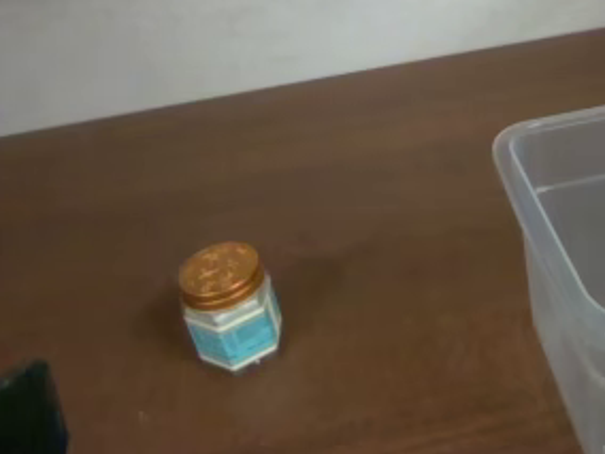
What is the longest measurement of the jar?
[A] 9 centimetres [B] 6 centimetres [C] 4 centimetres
B
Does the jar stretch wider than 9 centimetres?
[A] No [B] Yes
A
